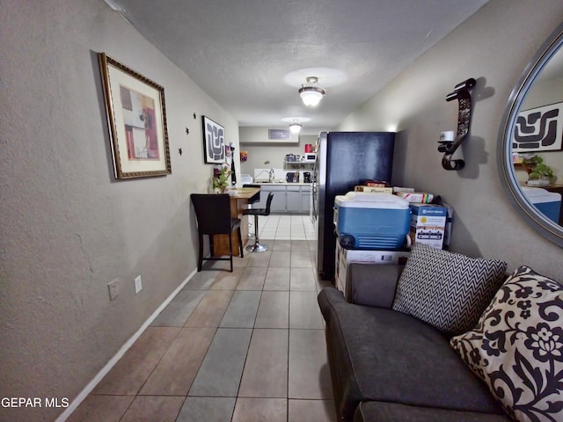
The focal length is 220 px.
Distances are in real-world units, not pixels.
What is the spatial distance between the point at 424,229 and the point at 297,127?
11.8 ft

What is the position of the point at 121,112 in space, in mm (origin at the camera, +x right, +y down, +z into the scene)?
(-1063, -659, 1490)

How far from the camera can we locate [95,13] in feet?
4.24

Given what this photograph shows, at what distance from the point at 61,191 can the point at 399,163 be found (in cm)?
264

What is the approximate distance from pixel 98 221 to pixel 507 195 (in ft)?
7.40

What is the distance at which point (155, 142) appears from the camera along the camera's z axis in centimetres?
188

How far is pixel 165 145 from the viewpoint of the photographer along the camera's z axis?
2.03 m

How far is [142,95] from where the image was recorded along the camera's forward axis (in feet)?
5.58

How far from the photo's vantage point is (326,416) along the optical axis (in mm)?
1150

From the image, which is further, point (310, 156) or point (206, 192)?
point (310, 156)

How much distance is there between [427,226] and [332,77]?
6.15 feet

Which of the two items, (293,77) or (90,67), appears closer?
(90,67)

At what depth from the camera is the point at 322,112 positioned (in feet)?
13.5

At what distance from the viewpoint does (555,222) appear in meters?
0.95

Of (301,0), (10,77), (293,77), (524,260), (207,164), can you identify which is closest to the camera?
(10,77)

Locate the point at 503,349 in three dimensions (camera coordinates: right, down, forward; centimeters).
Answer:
(81, 51, 82)

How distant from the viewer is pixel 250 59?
6.75ft

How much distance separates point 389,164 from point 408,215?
38.6 inches

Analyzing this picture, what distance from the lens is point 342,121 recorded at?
4910mm

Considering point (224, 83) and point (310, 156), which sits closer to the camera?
point (224, 83)

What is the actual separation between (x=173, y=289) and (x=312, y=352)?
4.82 ft

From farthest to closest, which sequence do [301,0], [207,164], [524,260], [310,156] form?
1. [310,156]
2. [207,164]
3. [301,0]
4. [524,260]

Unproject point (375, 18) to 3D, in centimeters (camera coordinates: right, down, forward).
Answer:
(61, -127, 147)
